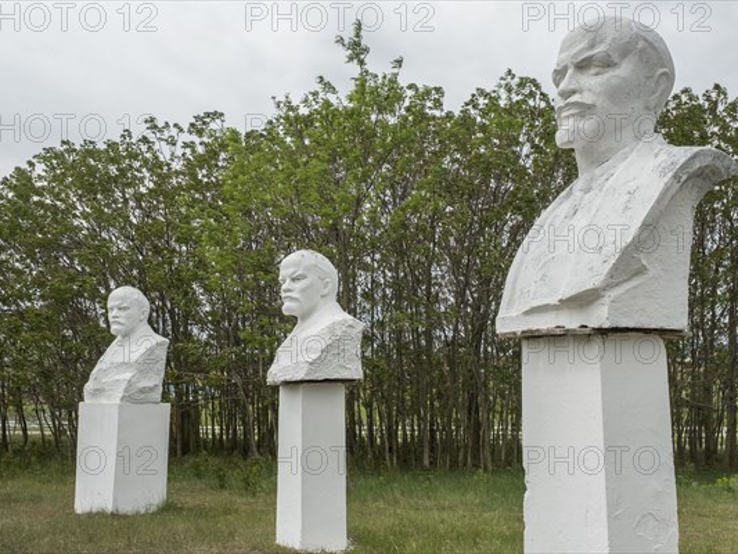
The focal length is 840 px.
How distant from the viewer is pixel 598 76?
3.63 metres

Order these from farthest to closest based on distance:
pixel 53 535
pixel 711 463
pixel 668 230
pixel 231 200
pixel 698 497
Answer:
pixel 711 463, pixel 231 200, pixel 698 497, pixel 53 535, pixel 668 230

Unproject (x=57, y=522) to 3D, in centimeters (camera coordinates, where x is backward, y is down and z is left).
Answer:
(-805, 234, 296)

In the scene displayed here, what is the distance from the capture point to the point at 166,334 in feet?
51.9

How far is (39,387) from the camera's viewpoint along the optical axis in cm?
1504

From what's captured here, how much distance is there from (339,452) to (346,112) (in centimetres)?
482

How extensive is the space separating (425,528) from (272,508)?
7.18 ft

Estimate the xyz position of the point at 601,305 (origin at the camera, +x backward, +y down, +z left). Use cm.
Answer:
(-333, 11, -92)

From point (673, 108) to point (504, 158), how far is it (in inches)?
115

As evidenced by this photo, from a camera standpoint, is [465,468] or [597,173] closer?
[597,173]

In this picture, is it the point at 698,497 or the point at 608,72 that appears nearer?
the point at 608,72

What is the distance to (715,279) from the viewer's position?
42.4 feet

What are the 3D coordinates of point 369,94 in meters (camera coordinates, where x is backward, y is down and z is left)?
(-10.41, -2.25, 0.00)

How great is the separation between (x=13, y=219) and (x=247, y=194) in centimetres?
624

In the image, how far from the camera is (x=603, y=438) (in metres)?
3.27

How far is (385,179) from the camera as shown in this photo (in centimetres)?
1107

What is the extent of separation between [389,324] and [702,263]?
487 cm

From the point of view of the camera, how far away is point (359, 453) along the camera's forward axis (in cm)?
1513

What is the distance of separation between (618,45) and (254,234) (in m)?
8.92

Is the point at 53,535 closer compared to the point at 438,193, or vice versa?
the point at 53,535

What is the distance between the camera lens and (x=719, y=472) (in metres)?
13.3

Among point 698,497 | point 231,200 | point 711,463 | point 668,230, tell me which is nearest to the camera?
point 668,230

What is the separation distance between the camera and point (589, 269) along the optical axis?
3373 mm
